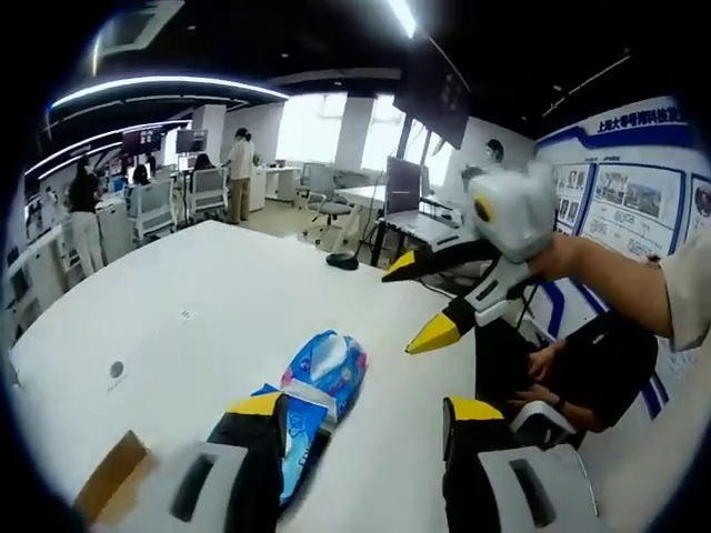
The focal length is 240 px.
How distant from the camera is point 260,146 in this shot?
409.1 centimetres

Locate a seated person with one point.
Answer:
[589, 355]

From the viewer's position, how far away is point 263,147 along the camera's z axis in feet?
13.434

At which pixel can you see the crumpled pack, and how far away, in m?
[328,363], 0.315 m

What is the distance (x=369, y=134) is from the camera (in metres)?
3.693

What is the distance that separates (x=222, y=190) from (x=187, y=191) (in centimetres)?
51.9

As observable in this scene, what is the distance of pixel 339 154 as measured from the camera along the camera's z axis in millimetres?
3941

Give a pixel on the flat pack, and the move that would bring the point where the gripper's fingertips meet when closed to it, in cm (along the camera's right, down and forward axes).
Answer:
(294, 439), offset (-8.1, 12.5, 9.9)

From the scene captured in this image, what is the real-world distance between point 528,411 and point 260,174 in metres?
4.194

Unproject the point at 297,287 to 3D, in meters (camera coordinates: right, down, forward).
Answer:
(-0.175, -0.005, 0.573)

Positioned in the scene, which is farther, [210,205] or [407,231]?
[210,205]

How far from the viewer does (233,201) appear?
2819mm

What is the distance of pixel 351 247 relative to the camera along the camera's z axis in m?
2.752

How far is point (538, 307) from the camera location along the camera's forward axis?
77.31 inches

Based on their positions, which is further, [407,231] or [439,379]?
[407,231]

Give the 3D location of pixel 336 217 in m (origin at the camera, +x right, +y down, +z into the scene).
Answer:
(-0.405, -0.953, 2.992)

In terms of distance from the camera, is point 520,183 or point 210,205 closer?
point 520,183

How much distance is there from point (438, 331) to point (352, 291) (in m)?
0.424

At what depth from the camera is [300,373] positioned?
30.8 cm

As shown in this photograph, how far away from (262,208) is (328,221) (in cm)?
165.0
